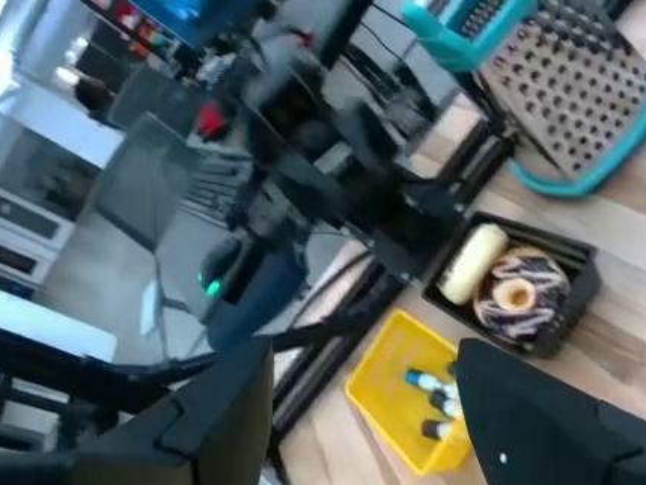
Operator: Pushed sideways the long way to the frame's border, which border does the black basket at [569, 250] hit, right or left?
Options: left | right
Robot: left
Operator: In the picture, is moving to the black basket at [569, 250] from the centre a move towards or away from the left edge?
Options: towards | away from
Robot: away from
